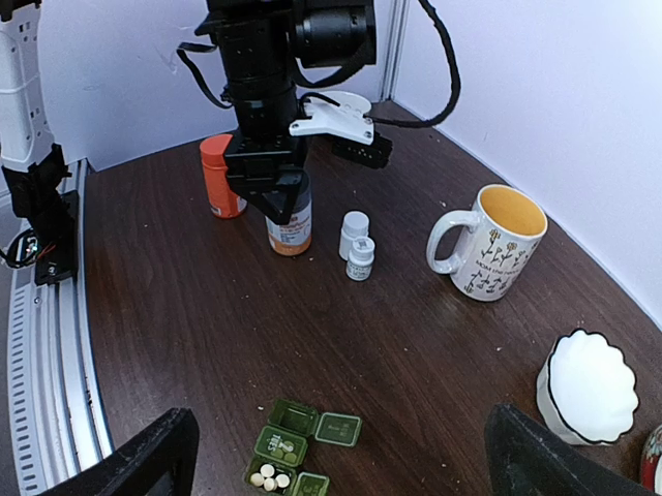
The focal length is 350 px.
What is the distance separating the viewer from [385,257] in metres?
0.448

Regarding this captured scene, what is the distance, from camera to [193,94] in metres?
0.609

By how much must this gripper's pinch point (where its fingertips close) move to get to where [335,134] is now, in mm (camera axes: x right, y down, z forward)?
(-2, -150, 200)

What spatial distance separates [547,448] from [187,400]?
323 millimetres

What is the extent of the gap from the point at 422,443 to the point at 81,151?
2.452 feet

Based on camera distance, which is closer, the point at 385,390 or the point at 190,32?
the point at 385,390

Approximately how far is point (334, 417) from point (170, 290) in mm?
242

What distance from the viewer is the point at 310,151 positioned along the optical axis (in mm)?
609

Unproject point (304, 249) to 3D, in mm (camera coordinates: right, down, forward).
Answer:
(-39, 5, 440)

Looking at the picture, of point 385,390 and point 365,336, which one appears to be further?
point 365,336

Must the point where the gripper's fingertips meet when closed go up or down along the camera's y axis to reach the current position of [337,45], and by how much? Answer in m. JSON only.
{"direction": "up", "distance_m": 0.201}

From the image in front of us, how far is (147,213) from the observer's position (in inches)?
18.55

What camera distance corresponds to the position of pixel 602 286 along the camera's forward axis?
1.443 ft

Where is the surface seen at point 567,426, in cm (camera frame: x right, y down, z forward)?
(22.2, 17.3, 25.4)

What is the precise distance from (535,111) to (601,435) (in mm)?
523

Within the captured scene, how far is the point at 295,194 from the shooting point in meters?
0.311

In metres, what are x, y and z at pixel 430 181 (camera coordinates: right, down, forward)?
(0.162, -0.109, 0.577)

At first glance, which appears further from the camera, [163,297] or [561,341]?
[163,297]

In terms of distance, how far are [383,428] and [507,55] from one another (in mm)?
636

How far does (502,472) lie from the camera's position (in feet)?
0.263

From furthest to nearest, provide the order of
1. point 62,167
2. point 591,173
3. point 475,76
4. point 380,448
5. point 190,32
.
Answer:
point 475,76 > point 190,32 > point 591,173 > point 62,167 > point 380,448

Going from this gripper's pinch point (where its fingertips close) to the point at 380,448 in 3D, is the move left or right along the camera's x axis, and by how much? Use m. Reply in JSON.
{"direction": "right", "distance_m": 0.039}

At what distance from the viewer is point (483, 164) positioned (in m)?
0.636

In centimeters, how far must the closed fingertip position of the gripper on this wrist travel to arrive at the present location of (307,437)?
21.4

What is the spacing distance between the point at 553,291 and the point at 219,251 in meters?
0.459

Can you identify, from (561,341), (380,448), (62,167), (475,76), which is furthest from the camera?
(475,76)

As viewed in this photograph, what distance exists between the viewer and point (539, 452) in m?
0.064
